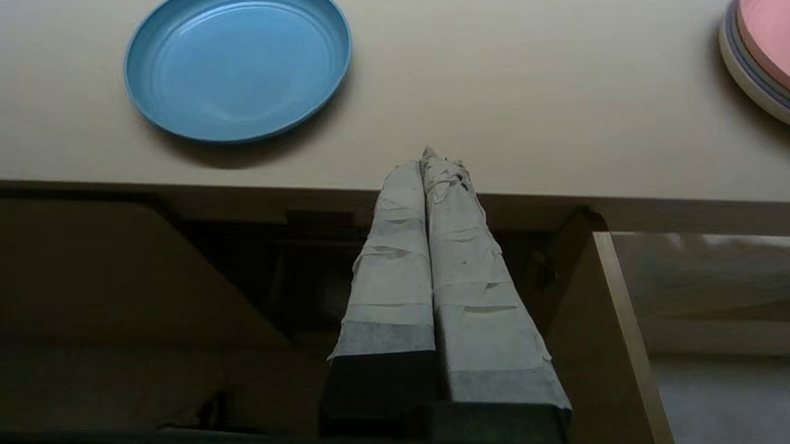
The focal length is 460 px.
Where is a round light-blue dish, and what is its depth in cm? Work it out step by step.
Position in the image: (237, 57)
Opposite edges: (124, 59), (351, 59)
Size in the image = 351 - 124 = 227 px
Actual size: about 19.9 cm
Depth = focal length * actual size / size in the image = 460 * 19.9 / 227 = 40.3 cm
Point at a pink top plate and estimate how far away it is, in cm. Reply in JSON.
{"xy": [788, 31], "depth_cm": 42.9}
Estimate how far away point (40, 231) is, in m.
0.465
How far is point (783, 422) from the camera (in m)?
1.180
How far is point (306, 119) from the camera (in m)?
0.405
